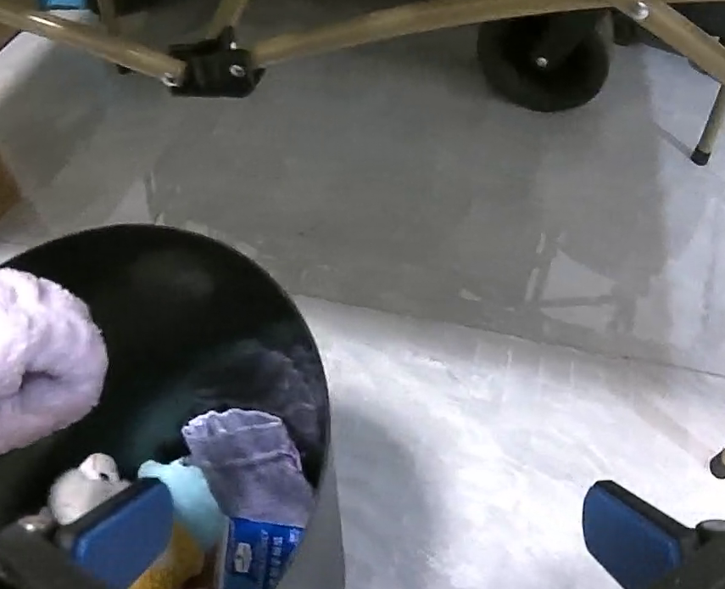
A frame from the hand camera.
Could you tell me how far apart the black wheeled cart @ x=540, y=64 and the blue tissue pack @ x=260, y=560 really are in centimeters?
62 cm
From this vantage point, how far off is the purple-grey cloth @ x=248, y=458 in centimeters?
41 cm
Work out how far the blue tissue pack @ x=260, y=560 is from the camera's viewpoint. I need it in centimeters.
39 cm
What's the range from the camera to the black wheeled cart @ x=540, y=64 in centimeters?
70 cm
Is the surface at x=124, y=59 at less than 50 cm from the camera?
yep
Tell me if the surface at x=208, y=244 is farther away than the surface at x=109, y=380.
nope
